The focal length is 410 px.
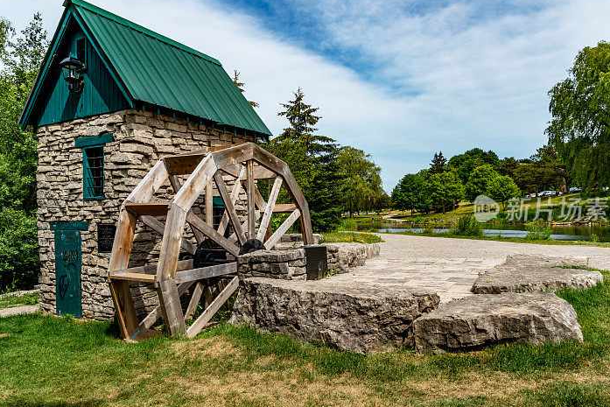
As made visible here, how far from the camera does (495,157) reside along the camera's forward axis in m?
73.2

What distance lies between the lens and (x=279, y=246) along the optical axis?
9801 mm

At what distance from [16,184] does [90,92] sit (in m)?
6.92

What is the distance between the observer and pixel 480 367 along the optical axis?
398 centimetres

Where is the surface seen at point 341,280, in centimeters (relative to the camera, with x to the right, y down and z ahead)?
(68, 142, 755)

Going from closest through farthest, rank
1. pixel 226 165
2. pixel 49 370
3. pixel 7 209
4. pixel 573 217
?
pixel 49 370 < pixel 226 165 < pixel 7 209 < pixel 573 217

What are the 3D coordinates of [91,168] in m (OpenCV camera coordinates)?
(-4.32, -0.71, 8.52)

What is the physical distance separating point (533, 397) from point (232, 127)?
25.9 feet

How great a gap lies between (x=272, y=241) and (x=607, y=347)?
5.87 metres

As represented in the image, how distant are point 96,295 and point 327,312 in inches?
207

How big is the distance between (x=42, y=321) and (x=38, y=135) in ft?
13.3

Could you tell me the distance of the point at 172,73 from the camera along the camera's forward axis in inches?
357

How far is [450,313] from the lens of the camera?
4.46m

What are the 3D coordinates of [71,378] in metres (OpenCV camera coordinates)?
(-2.70, 2.03, 4.84)

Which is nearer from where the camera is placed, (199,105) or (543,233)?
(199,105)

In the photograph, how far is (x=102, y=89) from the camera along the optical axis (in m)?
8.09

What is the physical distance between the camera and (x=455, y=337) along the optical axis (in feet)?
14.1

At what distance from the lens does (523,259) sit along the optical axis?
8.28 metres

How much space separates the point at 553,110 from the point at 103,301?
33309 mm

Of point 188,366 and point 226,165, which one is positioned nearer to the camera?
point 188,366

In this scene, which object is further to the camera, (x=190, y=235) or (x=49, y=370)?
(x=190, y=235)

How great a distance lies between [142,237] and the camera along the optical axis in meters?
7.59

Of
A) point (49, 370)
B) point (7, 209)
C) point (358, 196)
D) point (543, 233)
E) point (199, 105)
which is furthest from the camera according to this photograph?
point (358, 196)
